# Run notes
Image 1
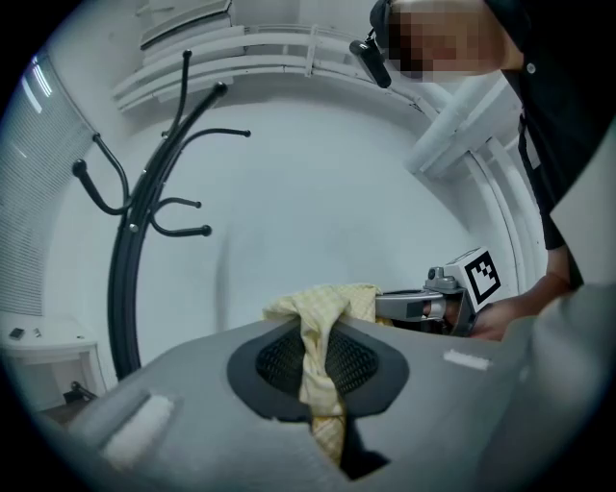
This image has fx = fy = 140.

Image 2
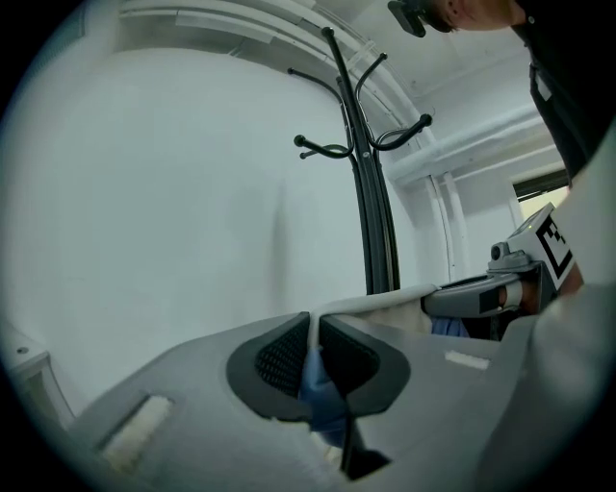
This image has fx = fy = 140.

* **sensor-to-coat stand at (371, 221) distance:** 22 cm
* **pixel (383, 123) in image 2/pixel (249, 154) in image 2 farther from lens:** Pixel (383, 123) in image 2
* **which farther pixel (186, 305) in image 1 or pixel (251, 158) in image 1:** Pixel (251, 158) in image 1
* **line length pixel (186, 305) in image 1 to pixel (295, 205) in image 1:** 64 cm
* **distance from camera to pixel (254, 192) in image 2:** 54 cm
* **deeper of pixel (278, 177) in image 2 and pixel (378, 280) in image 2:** Pixel (278, 177) in image 2
